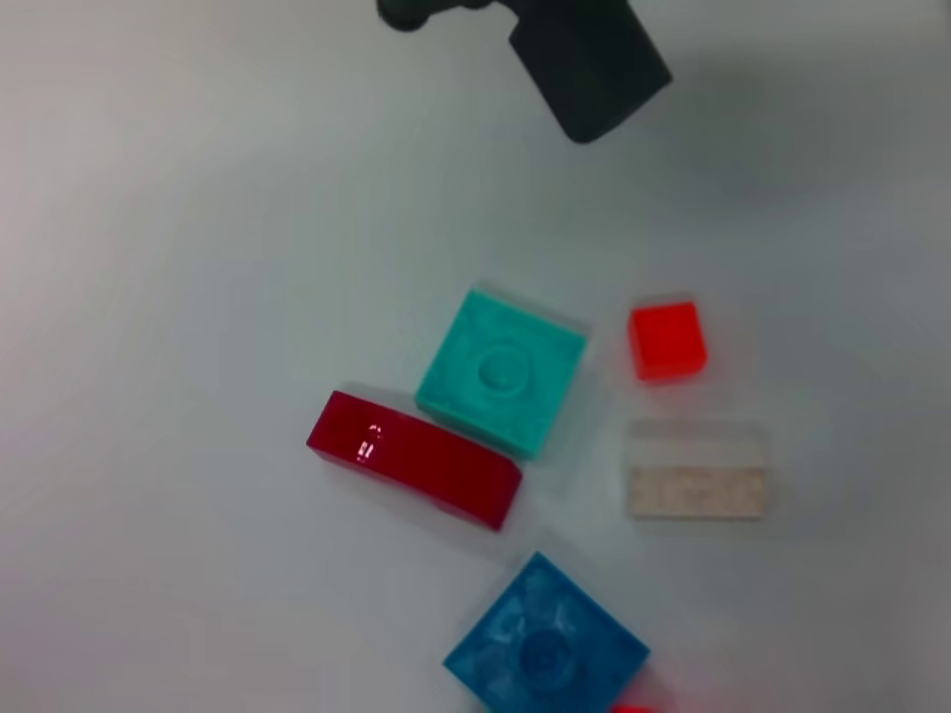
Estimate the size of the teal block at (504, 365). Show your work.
Actual size ≈ 3.3 cm
Endpoints: (472, 434), (529, 313)
Apparent size = sqrt((529 - 472)^2 + (434 - 313)^2) = 134 px
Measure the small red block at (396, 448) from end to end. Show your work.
Actual size ≈ 4.9 cm
Endpoints: (320, 416), (512, 498)
Apparent size = sqrt((512 - 320)^2 + (498 - 416)^2) = 209 px
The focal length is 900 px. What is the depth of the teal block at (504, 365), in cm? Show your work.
Depth = focal length * actual size / apparent size = 900 * 3.3 / 134 = 22.2 cm
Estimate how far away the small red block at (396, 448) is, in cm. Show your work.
Depth = focal length * actual size / apparent size = 900 * 4.9 / 209 = 21.1 cm
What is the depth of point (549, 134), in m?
0.25
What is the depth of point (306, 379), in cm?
22.5
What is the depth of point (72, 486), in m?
0.22
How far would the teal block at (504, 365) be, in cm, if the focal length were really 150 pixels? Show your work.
Depth = focal length * actual size / apparent size = 150 * 3.3 / 134 = 3.7 cm
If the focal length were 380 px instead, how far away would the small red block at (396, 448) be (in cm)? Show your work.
Depth = focal length * actual size / apparent size = 380 * 4.9 / 209 = 8.9 cm
